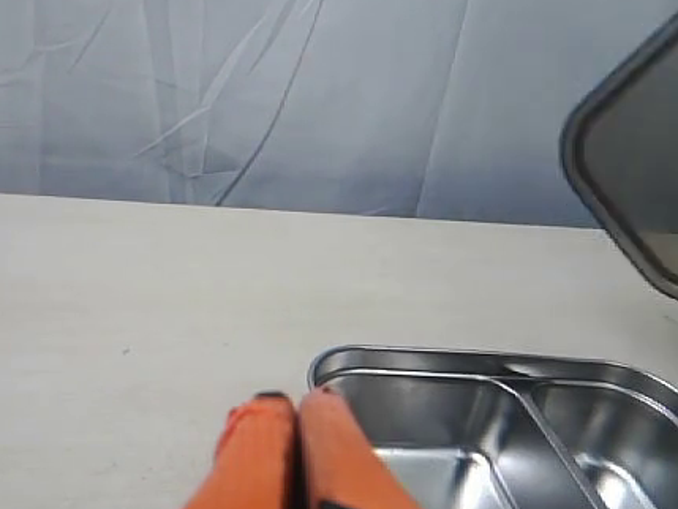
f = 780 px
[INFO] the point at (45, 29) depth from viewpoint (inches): 26.6
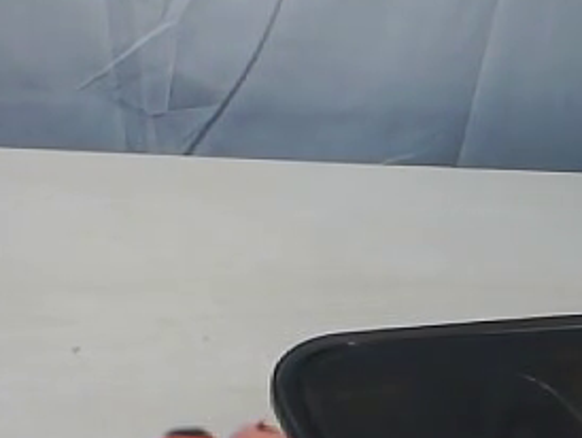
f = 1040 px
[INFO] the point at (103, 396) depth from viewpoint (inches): 18.0
